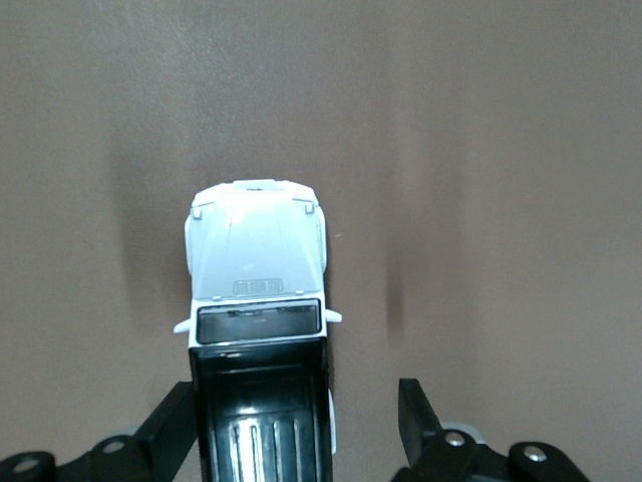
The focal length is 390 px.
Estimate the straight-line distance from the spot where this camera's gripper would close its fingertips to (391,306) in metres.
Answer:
0.055

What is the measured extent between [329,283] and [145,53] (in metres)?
0.118

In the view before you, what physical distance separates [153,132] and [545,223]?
6.94 inches

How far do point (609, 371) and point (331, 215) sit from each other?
0.531 ft

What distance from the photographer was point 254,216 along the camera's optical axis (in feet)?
0.440

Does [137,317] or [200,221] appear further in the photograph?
[137,317]

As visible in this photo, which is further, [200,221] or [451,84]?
[451,84]

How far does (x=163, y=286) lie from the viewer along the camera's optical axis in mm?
162

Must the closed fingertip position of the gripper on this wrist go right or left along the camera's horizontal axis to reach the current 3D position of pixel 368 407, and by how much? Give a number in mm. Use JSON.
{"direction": "right", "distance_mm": 31}

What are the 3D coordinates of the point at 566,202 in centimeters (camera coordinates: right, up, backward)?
(11.3, 2.0, -18.0)

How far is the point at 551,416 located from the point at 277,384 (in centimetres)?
15.1

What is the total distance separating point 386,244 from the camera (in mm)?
172

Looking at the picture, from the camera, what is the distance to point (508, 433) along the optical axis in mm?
191

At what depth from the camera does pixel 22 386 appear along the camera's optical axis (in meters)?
0.160

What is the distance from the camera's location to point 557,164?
177 mm

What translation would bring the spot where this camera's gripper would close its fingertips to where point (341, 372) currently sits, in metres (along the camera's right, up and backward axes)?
(0.018, 0.005, -0.012)

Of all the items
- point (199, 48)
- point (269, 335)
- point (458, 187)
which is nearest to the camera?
point (269, 335)

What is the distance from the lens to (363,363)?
0.177 metres

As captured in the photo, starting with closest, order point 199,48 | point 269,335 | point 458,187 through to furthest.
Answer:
point 269,335 < point 199,48 < point 458,187

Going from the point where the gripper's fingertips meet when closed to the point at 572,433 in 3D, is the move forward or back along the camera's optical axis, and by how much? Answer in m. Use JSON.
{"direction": "forward", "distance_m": 0.031}

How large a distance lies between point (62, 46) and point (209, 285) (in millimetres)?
109

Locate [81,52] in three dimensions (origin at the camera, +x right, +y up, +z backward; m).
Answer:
(-0.093, 0.074, -0.148)

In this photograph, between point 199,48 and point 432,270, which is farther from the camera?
point 432,270

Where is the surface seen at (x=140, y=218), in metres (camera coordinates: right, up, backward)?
(-0.075, 0.011, -0.158)

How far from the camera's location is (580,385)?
19.3 cm

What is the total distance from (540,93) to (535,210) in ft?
0.170

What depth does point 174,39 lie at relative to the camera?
0.496ft
